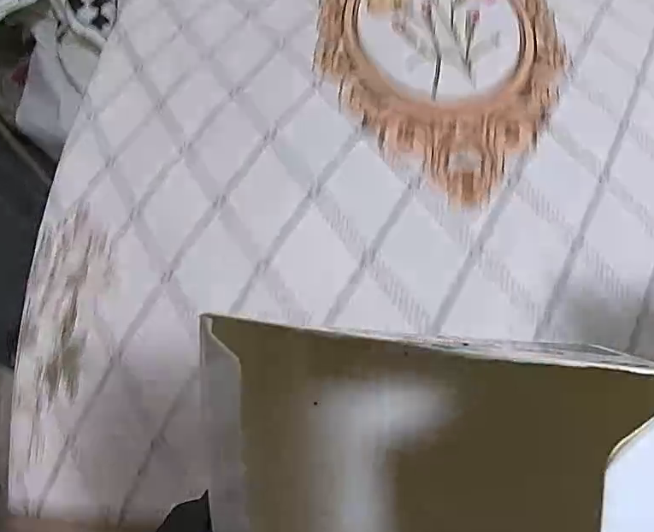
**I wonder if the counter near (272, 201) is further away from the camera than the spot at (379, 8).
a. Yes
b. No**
b. No

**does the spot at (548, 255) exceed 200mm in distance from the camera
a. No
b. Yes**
b. Yes

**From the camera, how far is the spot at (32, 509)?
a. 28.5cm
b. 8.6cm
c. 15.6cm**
a. 28.5cm

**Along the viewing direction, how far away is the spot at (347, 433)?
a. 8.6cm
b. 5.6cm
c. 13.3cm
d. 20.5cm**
a. 8.6cm

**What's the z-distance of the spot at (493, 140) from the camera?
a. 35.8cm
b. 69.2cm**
a. 35.8cm

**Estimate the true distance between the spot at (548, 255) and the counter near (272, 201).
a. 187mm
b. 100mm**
a. 187mm

